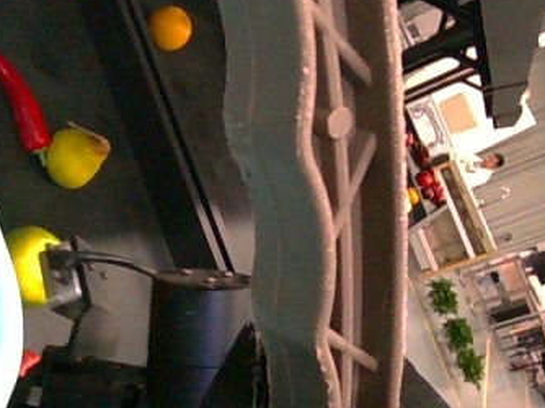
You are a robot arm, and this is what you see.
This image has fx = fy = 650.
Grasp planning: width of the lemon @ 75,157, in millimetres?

60 millimetres

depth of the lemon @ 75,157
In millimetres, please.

741 millimetres

